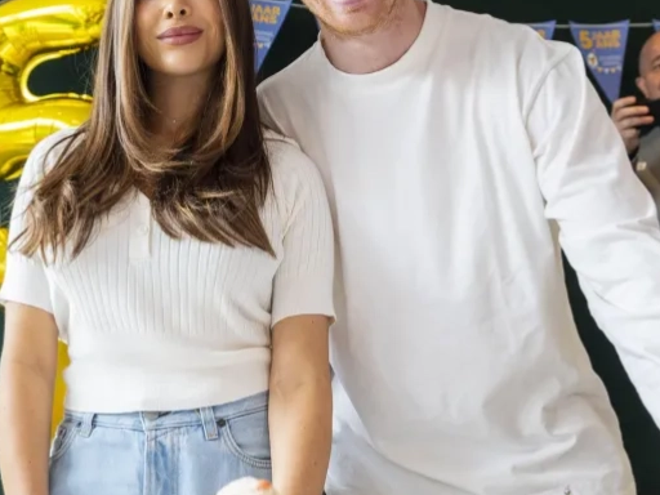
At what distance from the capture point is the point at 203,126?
135cm

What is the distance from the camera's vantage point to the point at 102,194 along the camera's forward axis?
1257 millimetres

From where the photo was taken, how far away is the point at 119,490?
1.12 metres

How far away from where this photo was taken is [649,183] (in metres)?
3.08

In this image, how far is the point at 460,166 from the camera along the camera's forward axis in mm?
1405

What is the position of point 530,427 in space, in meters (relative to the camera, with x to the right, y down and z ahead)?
(0.28, 0.25, 1.30)

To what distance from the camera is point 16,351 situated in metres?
1.24

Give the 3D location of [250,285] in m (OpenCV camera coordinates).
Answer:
(-0.11, 0.05, 1.24)

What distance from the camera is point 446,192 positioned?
1.39 metres

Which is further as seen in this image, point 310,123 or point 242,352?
point 310,123

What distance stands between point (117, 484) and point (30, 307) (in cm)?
29

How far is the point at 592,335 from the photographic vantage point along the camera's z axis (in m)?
3.38

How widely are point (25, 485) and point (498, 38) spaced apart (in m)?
0.96

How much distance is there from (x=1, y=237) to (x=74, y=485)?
136cm

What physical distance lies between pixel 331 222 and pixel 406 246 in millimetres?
115

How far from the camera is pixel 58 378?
2384 millimetres

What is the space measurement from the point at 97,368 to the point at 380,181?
50cm

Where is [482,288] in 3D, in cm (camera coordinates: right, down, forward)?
(22, 6, 134)

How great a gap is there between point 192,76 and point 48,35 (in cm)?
120
